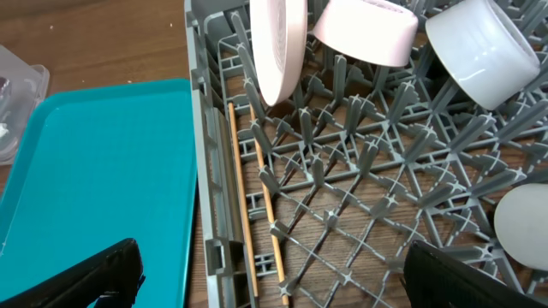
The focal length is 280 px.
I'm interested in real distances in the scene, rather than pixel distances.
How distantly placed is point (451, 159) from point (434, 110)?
61 millimetres

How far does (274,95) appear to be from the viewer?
318 mm

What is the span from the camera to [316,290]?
300mm

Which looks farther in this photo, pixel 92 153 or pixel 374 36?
pixel 92 153

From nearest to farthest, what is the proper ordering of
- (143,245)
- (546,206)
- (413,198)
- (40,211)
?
(546,206), (413,198), (143,245), (40,211)

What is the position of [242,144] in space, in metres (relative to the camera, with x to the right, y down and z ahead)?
(-0.038, -0.012, 0.365)

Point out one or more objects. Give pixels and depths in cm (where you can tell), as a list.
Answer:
- plate (276, 47)
- cup (484, 47): 24.2 cm
- chopsticks (241, 205): 33.1 cm
- bowl (368, 30): 27.6 cm

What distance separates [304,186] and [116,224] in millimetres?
258

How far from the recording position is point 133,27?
51.3 centimetres

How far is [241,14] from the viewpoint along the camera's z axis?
40.2cm

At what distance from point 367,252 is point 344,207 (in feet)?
0.179

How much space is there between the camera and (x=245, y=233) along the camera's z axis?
0.320 meters

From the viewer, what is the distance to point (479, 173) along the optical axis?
311 millimetres

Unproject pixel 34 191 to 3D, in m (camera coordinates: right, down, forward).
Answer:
(-0.358, 0.058, 0.416)

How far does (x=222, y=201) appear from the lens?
292mm

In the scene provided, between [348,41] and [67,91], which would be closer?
[348,41]

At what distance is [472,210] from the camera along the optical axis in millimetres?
294

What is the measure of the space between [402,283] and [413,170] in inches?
4.82
